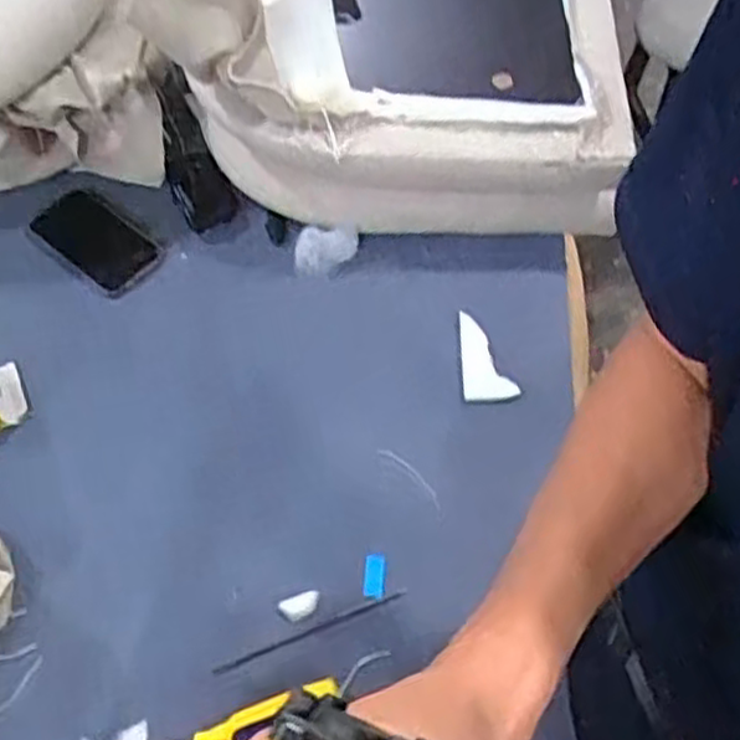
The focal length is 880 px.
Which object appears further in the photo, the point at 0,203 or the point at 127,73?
the point at 0,203

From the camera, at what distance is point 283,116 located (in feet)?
2.696

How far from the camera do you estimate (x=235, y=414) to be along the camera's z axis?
84.9 centimetres

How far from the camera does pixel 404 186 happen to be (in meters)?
0.850

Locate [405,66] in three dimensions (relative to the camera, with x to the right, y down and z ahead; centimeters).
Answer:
(3.7, -31.3, 90.2)

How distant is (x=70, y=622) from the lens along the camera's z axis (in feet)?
2.441

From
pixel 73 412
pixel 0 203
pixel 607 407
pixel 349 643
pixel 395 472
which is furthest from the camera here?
pixel 0 203

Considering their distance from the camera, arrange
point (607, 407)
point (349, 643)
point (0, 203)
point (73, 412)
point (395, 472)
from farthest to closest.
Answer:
1. point (0, 203)
2. point (73, 412)
3. point (395, 472)
4. point (349, 643)
5. point (607, 407)

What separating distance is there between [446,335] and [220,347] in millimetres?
227

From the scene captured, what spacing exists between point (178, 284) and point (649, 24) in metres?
1.089

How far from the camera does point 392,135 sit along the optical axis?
0.811m

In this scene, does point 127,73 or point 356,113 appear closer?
point 356,113

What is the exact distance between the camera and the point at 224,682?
70.4cm

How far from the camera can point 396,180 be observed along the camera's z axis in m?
0.842

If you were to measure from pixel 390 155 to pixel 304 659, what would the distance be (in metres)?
0.447

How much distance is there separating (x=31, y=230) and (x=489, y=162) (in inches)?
20.55

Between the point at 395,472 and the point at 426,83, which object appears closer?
the point at 395,472

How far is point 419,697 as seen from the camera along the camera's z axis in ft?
1.027

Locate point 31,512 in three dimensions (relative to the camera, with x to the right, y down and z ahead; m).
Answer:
(-0.303, 0.128, 0.794)

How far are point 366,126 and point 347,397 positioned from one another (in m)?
0.257

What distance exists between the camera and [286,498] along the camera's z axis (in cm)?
80.3

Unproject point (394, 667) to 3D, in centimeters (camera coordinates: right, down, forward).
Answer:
(1.9, 23.7, 70.2)

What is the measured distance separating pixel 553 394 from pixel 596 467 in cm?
43.4
